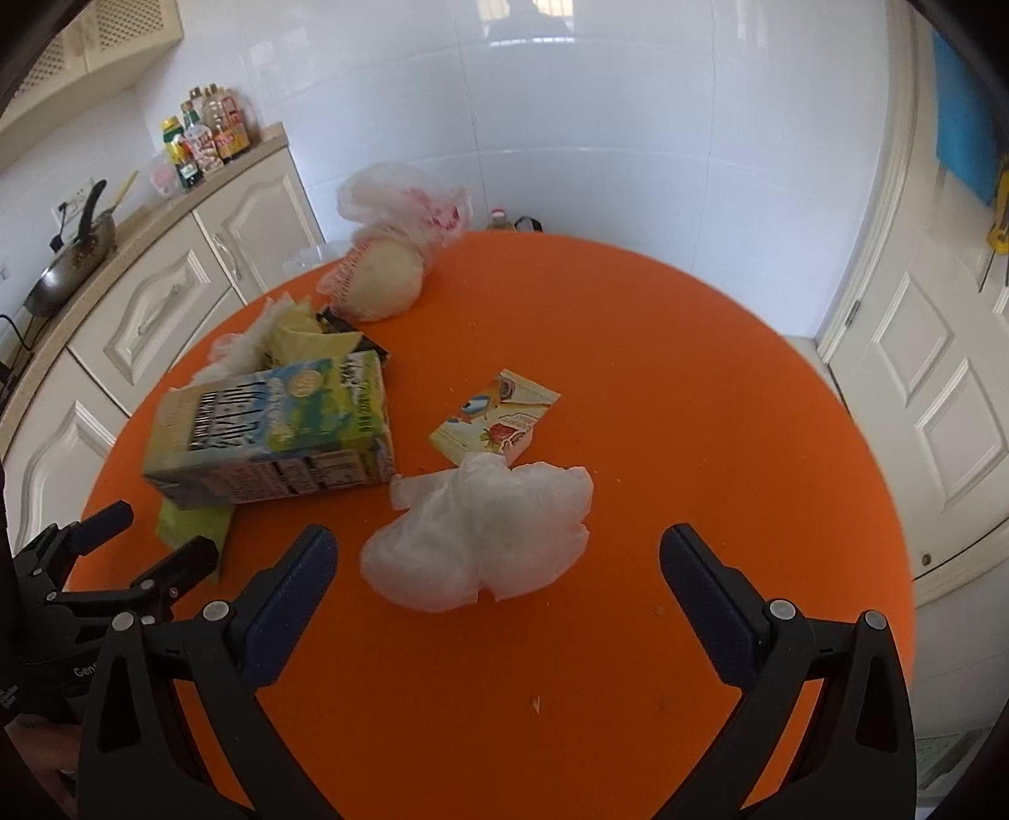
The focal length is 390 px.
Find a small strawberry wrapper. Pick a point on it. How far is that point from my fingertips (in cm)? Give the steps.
Where the fingertips would meet: pixel (500, 522), depth ≈ 12.9 cm
Small strawberry wrapper: pixel (499, 417), depth ≈ 15.7 cm
Ahead = object depth - fingertip depth = 15.7 - 12.9 = 2.8 cm
Right of the fingertips ≈ 0.0 cm
Down from the fingertips ≈ -3.6 cm
Straight-line distance = √(ahead² + right² + down²) = √(2.8² + 0.0² + (-3.6)²) = 4.6 cm
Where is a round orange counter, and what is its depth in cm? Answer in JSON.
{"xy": [694, 379], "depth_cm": 18.2}
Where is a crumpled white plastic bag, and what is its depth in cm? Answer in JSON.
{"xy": [483, 537], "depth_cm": 11.2}
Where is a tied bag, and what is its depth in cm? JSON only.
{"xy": [385, 278], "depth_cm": 22.3}
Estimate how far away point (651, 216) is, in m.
0.891
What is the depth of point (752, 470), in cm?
14.7
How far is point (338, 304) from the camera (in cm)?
23.2
